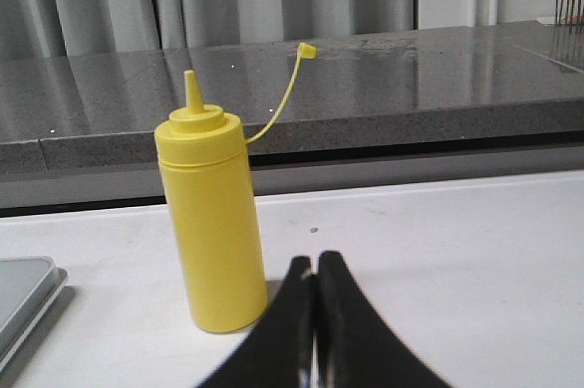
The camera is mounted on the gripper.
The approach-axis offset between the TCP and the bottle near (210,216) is 0.209 meters.
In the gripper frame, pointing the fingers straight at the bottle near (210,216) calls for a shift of 0.078 meters left and 0.089 meters down.
